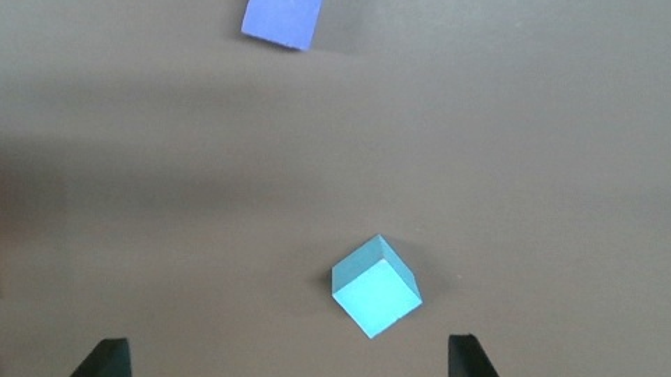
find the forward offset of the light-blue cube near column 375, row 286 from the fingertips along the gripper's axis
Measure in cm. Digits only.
32.5

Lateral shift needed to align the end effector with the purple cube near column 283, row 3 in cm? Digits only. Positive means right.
-2.2

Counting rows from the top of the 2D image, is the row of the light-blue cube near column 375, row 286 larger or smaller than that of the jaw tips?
smaller

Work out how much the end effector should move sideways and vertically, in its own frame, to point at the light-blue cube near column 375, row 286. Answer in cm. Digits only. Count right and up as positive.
(+5.9, -11.0)

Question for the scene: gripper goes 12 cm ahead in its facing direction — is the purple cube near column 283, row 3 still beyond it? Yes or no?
yes

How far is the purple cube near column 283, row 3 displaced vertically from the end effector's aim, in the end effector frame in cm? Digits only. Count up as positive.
+14.2

